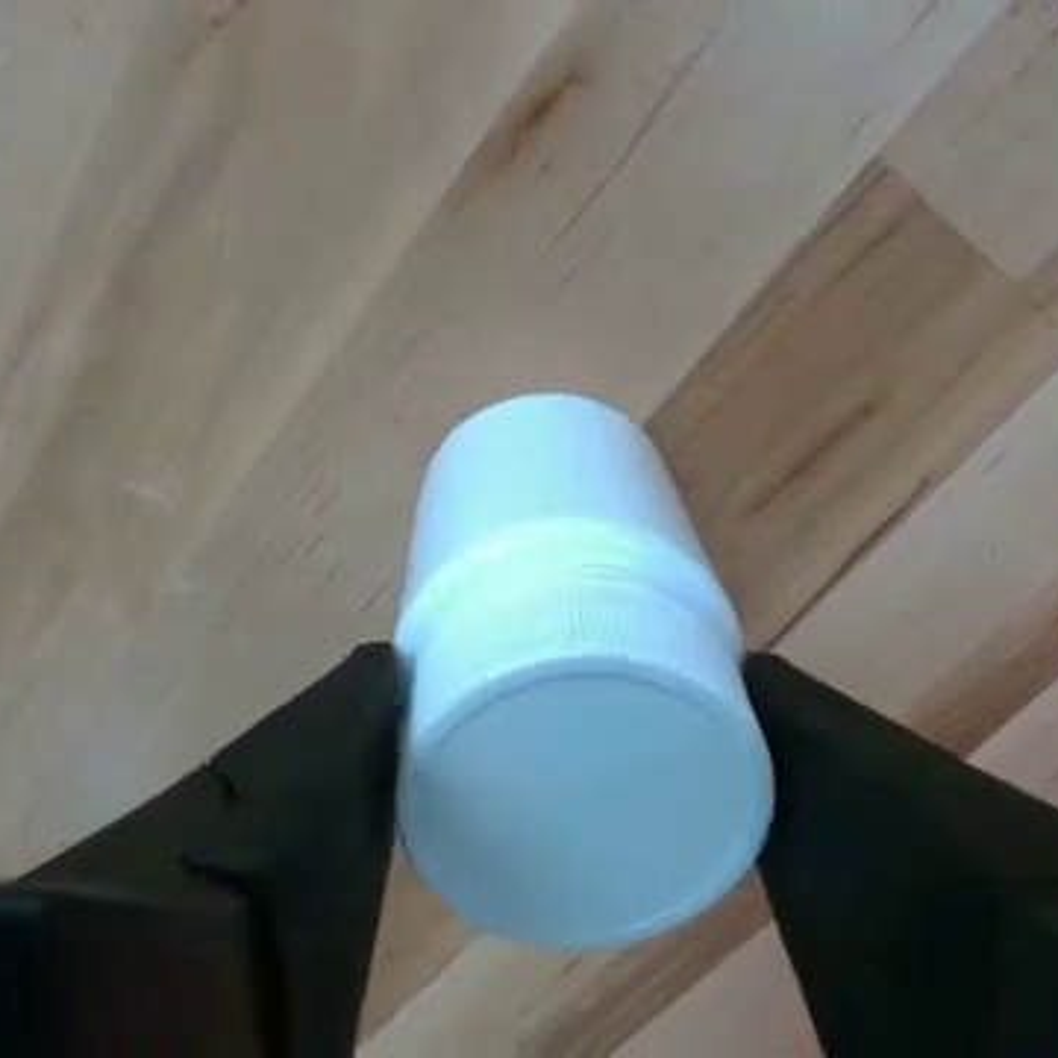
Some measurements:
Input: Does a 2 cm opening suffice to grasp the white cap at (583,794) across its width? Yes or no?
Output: no
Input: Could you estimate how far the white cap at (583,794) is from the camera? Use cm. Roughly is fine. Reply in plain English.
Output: The z-distance from the camera to the white cap at (583,794) is 9 cm.
